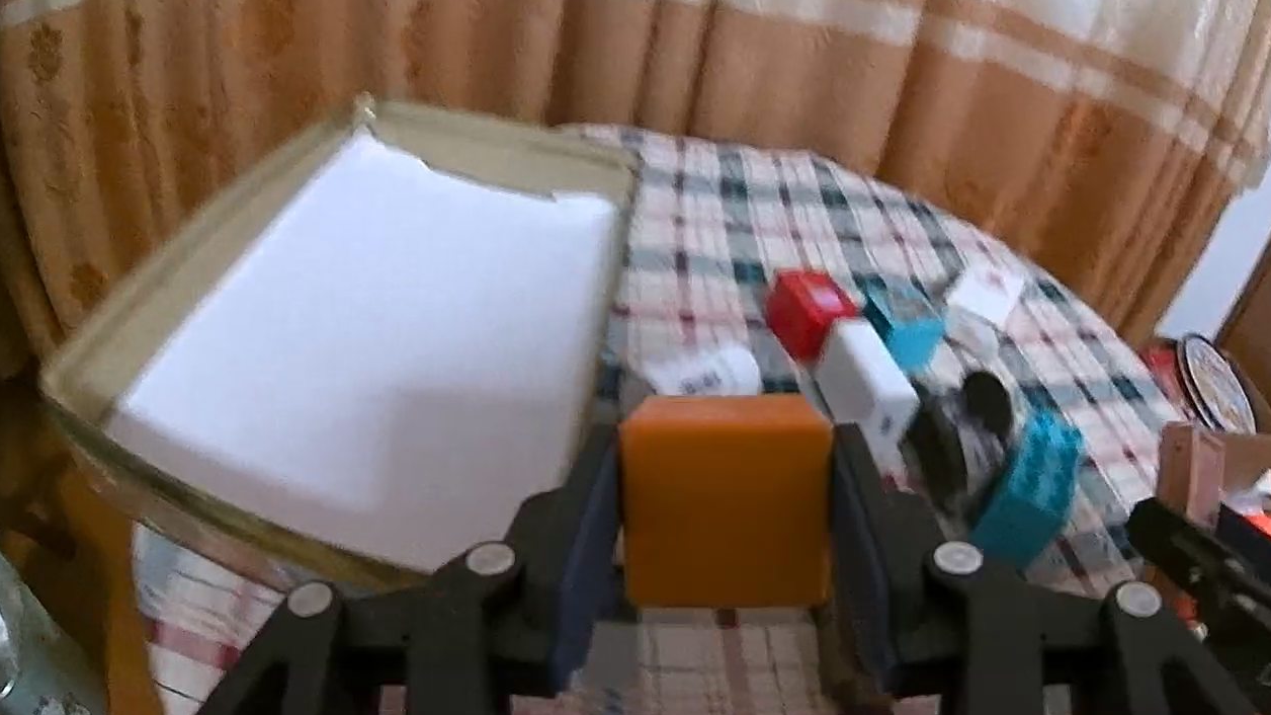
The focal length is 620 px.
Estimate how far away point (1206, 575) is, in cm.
12.4
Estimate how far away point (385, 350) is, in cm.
23.7
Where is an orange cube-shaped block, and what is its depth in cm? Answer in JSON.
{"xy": [727, 481], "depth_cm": 10.8}
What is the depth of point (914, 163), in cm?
62.1
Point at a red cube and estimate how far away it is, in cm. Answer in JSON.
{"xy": [805, 303], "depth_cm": 31.1}
